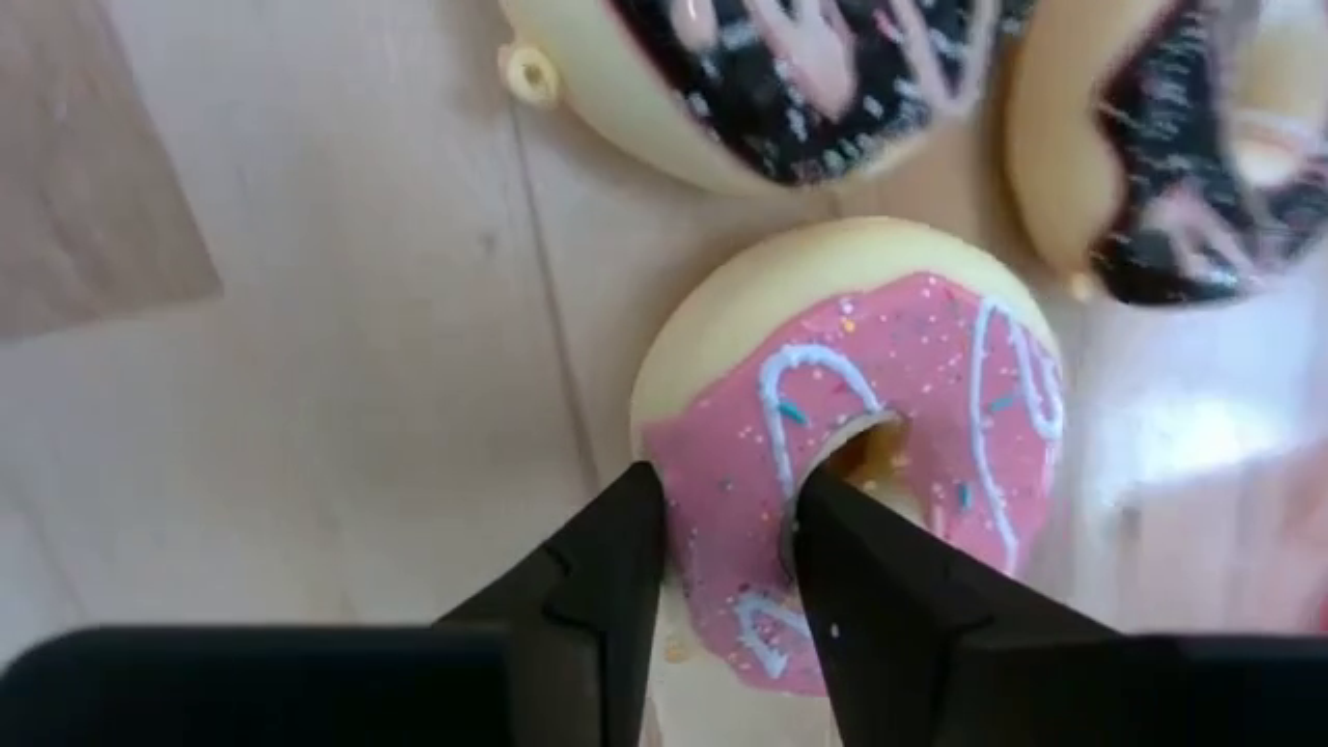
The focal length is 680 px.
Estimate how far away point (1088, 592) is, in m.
0.195
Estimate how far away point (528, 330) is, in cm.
10.8
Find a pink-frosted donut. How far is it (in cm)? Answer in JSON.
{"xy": [864, 322], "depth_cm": 9.4}
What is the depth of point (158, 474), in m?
0.093
